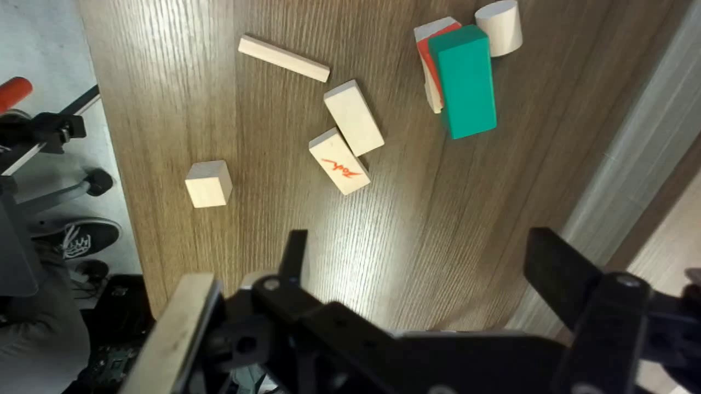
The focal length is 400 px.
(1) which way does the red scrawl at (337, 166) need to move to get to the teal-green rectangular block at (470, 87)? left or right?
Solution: right
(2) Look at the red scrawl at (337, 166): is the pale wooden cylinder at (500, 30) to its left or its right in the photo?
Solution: right
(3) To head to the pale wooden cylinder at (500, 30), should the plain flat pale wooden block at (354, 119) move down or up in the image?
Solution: up
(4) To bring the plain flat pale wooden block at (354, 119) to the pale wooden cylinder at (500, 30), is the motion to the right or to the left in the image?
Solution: right
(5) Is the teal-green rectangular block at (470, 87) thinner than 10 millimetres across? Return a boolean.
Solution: False
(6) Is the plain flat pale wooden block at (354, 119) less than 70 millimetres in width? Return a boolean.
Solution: True
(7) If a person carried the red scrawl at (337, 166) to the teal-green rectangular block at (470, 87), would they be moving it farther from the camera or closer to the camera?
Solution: closer
